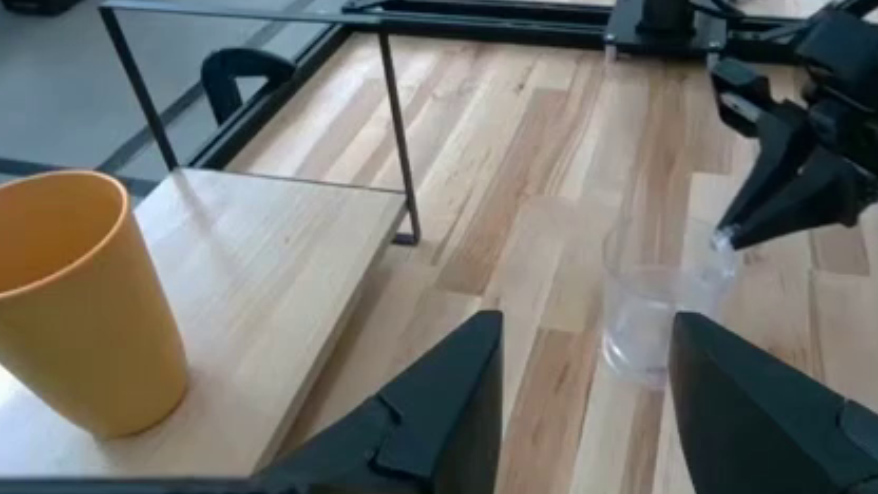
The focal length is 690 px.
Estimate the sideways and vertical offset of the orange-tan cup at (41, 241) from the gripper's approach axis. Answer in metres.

left by 0.25 metres; down by 0.06 metres

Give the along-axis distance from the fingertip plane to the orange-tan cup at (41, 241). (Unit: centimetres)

21 centimetres

